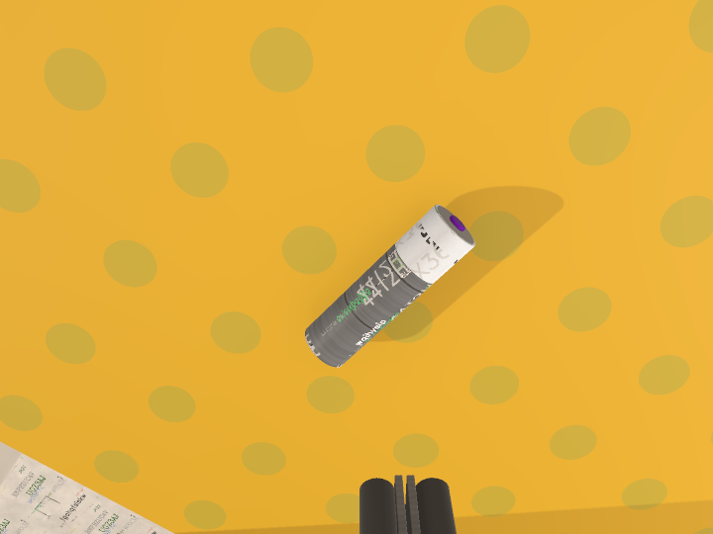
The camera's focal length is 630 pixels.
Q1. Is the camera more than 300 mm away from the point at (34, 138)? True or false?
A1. False.

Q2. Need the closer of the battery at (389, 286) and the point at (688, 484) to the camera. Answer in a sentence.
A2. That's the battery at (389, 286).

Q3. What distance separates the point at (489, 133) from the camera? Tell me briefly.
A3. 197 mm, roughly.

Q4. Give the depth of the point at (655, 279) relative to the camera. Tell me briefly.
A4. Roughly 220 mm from the viewpoint.

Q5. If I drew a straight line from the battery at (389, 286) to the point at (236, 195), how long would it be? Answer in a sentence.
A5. It comes to 59 mm.

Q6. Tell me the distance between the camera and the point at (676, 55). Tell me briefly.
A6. Roughly 185 mm.

